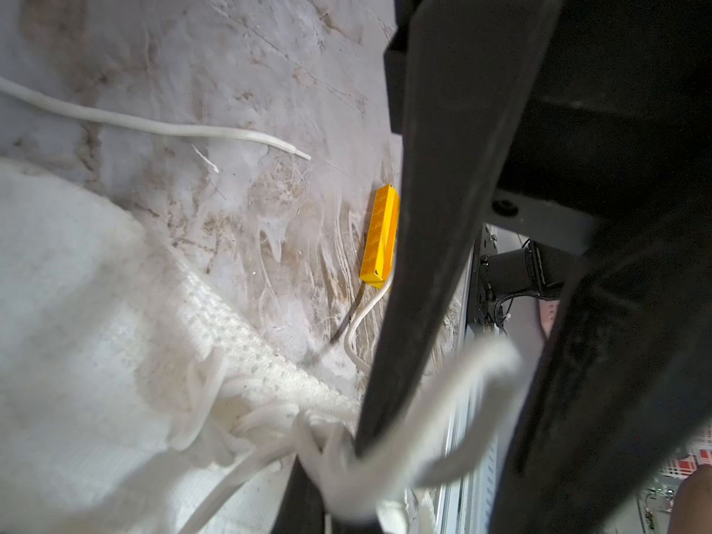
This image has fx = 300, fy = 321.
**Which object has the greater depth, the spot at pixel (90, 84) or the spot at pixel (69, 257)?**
The spot at pixel (90, 84)

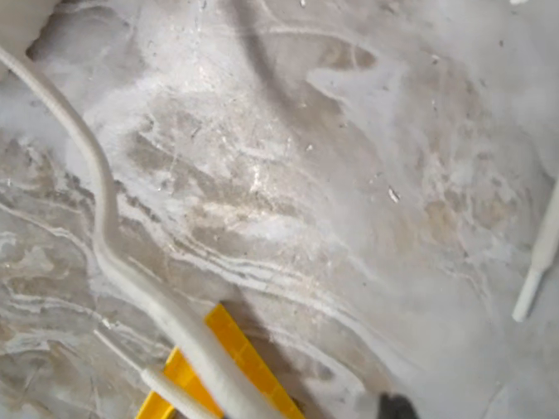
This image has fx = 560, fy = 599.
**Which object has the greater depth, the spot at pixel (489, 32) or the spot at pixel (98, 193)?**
The spot at pixel (98, 193)

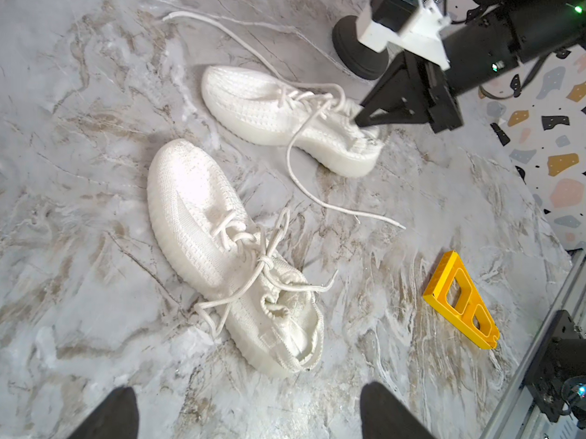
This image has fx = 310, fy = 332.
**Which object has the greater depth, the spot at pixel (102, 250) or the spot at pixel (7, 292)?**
The spot at pixel (102, 250)

